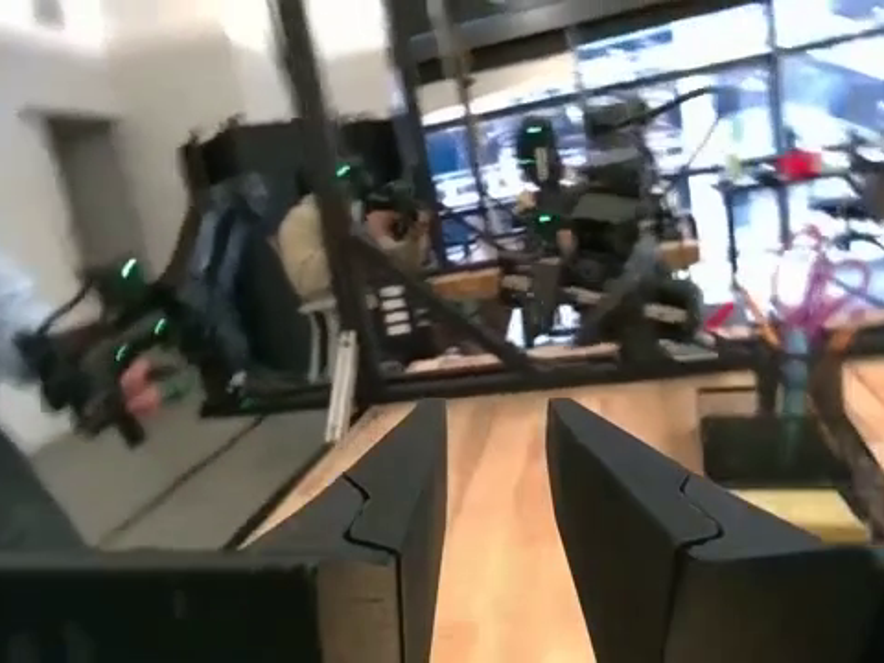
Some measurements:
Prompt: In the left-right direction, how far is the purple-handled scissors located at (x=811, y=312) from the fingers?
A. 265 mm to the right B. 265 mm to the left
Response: A. 265 mm to the right

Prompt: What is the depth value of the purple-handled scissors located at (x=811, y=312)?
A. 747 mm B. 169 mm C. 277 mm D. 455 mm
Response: D. 455 mm

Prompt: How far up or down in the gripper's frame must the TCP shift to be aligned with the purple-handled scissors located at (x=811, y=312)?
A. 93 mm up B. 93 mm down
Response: B. 93 mm down

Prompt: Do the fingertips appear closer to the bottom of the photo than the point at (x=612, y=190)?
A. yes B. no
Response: A. yes

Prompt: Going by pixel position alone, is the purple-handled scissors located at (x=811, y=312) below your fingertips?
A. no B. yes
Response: A. no

